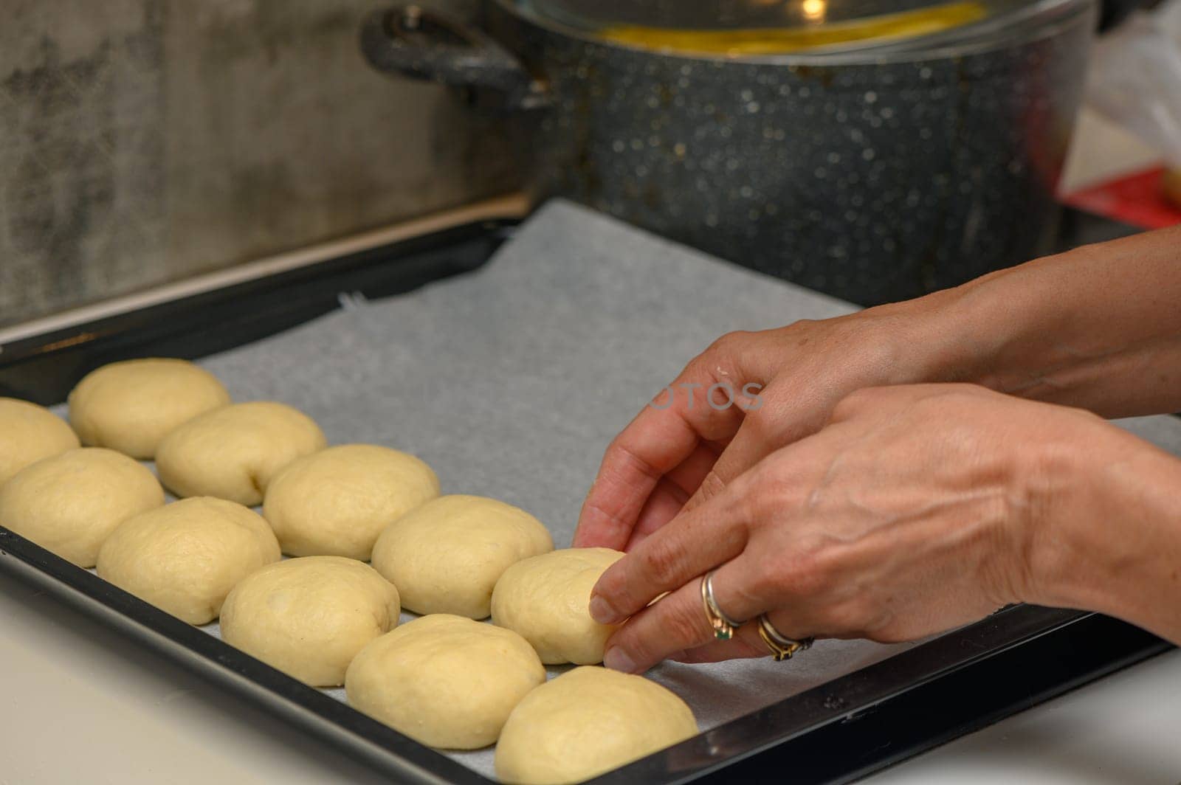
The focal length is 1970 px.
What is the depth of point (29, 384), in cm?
80.3
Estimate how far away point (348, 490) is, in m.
0.732
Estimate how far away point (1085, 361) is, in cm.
69.7
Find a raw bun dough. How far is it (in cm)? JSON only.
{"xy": [444, 680], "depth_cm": 61.8}
